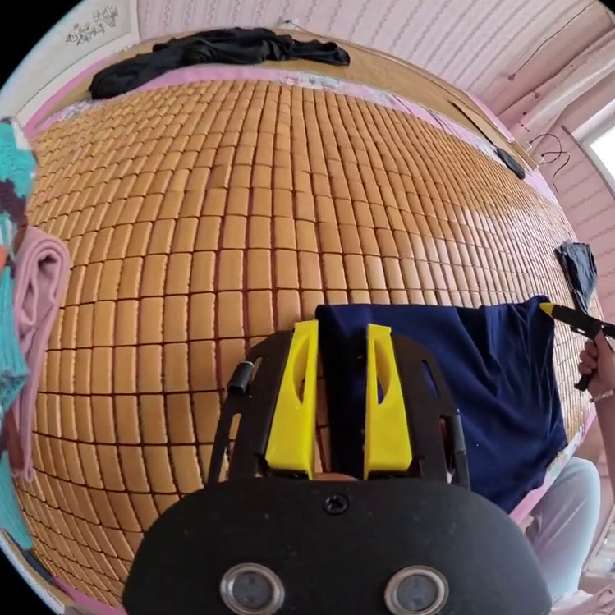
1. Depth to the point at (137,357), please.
6.5 inches.
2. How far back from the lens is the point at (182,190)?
8.8 inches.
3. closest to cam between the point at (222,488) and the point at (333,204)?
The point at (222,488).
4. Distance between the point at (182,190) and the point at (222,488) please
10.9 inches.
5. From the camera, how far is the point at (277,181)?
9.8 inches.
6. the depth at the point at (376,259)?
9.7 inches.
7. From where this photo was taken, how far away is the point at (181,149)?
9.7 inches.
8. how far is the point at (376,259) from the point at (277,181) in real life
5.8 inches.
